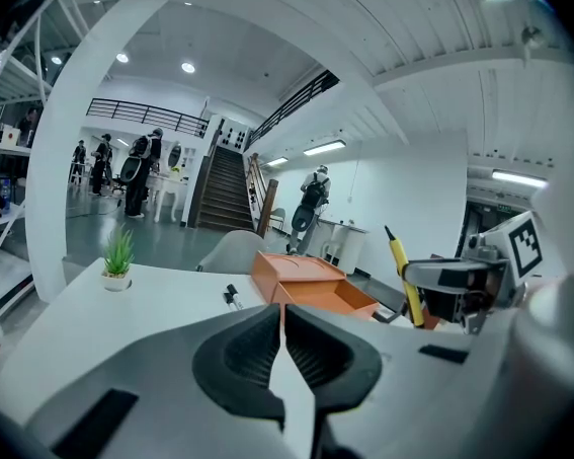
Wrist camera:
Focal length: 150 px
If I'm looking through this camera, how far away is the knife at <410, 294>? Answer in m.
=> Depth: 0.155 m.
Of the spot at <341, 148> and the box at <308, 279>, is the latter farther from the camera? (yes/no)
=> No.
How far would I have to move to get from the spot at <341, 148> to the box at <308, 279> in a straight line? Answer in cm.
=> Best guess: 361.0 cm.
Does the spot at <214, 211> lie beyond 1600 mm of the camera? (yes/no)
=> Yes.
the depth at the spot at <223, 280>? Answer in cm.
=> Estimated at 36.6 cm.
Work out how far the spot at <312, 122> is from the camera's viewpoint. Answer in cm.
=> 258.8 cm.
